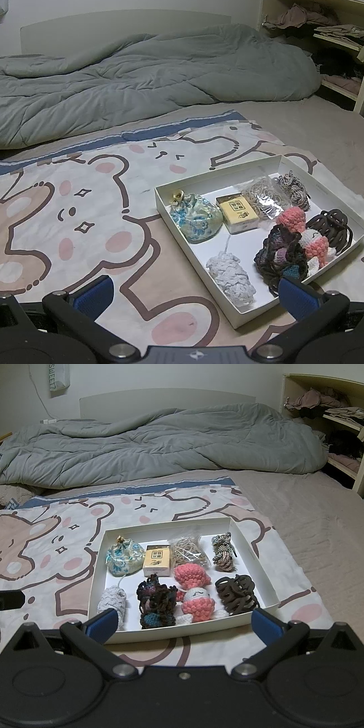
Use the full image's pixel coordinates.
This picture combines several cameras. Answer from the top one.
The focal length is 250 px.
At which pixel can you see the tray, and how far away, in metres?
(183,243), 0.362 metres

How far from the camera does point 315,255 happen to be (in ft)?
1.09

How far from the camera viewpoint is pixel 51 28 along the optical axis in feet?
3.07

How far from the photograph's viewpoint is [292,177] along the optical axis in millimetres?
481

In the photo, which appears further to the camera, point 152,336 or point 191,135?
point 191,135

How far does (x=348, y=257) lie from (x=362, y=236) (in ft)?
0.16

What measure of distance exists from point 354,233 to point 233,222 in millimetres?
248

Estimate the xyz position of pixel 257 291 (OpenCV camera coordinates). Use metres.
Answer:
(0.108, 0.156, 0.324)

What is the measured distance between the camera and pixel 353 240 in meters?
0.38

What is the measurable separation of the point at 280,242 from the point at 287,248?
15 mm

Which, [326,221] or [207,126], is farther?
[207,126]

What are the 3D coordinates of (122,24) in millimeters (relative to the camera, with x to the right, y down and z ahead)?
(-312, -824, 1078)

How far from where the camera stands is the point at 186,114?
0.87 m

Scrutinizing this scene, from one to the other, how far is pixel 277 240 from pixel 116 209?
0.969 ft

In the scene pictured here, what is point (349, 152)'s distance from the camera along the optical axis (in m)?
0.73

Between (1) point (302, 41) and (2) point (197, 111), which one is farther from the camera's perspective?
(1) point (302, 41)

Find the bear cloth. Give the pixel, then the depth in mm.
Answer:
(39,216), 444 mm

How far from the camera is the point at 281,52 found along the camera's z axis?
1129 millimetres

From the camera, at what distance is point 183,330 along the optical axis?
27.9 centimetres
